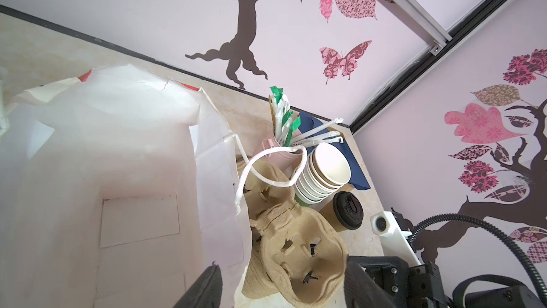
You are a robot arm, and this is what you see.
[request] The black lid @ (347, 211) is on the left or the right of the end effector?
[reply] Right
[request] So how far away from us is the black lid @ (347, 211) in this picture? Write numbers in words.
[reply] Forty-nine centimetres
